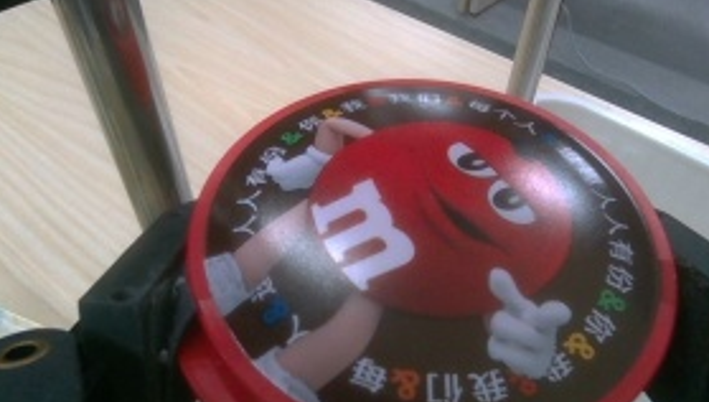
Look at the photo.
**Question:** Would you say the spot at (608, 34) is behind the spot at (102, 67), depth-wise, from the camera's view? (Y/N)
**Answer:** Y

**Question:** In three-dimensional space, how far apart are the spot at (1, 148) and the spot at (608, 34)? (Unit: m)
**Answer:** Approx. 1.585 meters

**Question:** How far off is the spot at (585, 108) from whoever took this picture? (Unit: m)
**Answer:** Approx. 0.240 meters

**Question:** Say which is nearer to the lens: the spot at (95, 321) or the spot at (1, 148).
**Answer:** The spot at (95, 321)

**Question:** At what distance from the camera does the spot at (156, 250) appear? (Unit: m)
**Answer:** Approx. 0.077 meters

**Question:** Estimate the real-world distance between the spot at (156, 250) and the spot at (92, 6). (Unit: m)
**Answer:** Approx. 0.036 meters

